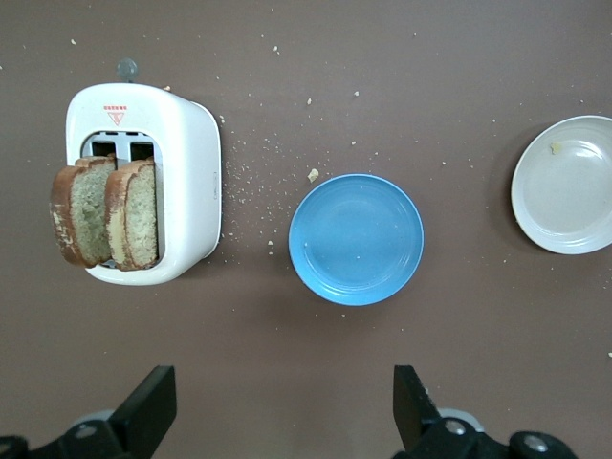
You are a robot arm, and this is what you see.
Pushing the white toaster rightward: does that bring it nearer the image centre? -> yes
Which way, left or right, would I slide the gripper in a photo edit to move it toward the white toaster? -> left
